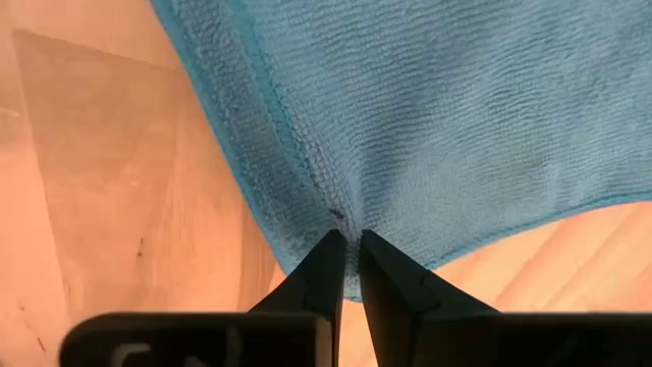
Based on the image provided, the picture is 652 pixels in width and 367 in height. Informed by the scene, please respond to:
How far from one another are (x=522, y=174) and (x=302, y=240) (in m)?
0.080

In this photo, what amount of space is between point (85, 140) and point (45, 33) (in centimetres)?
3.4

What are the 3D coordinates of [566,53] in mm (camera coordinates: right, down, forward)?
(74, -40, 99)

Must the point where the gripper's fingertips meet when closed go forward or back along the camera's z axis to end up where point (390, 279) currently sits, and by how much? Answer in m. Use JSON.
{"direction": "back", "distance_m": 0.034}

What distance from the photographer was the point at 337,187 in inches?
4.19

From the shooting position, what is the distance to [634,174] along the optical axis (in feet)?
0.391

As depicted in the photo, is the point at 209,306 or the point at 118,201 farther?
the point at 209,306

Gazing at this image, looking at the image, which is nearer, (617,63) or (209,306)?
(617,63)

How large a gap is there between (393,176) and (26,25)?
4.62 inches

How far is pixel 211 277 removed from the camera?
0.153 m

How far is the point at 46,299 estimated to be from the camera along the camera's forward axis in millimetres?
155

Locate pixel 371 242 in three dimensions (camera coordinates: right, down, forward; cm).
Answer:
(1.4, 1.6, 9.5)

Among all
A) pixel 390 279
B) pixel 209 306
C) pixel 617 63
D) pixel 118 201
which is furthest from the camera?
pixel 209 306

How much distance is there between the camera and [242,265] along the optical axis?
5.89 inches

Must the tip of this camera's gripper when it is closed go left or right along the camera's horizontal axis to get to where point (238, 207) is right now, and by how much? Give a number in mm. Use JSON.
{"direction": "left", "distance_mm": 44}

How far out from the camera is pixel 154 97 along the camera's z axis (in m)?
0.107

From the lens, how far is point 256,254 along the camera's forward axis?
0.146 meters

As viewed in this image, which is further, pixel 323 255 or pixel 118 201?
pixel 118 201

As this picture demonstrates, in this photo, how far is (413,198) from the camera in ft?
0.382

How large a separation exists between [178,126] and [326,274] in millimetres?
75

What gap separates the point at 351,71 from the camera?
0.309ft

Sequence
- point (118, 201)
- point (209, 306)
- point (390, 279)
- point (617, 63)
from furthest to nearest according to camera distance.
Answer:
point (209, 306), point (118, 201), point (617, 63), point (390, 279)

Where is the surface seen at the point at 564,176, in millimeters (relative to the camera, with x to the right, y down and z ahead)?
(87, -3, 118)

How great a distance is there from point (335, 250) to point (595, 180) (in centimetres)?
10.3

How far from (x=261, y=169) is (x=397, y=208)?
49 millimetres

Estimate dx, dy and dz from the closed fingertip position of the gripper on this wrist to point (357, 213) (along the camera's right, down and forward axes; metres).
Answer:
(0.001, -0.009, 0.005)

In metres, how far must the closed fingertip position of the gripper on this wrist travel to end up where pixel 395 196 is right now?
0.021
